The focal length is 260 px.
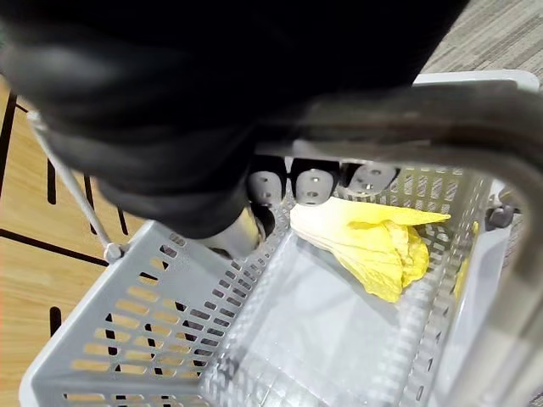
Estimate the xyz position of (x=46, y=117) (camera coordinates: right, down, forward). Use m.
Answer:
(-0.041, -0.018, 0.048)

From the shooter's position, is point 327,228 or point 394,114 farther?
point 327,228

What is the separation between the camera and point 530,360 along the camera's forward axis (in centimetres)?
8.3

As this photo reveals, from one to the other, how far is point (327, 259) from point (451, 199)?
0.150 metres

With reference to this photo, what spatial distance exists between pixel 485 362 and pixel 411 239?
207 mm

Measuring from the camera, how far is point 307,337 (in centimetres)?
30.7

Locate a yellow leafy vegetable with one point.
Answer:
(373,247)

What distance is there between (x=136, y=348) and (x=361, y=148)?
0.923ft

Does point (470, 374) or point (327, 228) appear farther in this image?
point (327, 228)

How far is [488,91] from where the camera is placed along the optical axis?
0.140ft

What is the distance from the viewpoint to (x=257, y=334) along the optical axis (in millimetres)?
329

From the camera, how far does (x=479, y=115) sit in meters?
0.044

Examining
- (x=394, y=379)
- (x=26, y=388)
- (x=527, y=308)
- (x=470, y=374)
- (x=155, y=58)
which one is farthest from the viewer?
(x=394, y=379)

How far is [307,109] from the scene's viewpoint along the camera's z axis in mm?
61

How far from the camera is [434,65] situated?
91.4 centimetres

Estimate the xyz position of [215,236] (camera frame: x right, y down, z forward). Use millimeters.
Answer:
(-16, 8, 85)

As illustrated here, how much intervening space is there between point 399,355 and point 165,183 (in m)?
0.302

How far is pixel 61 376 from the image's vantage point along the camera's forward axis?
200 millimetres
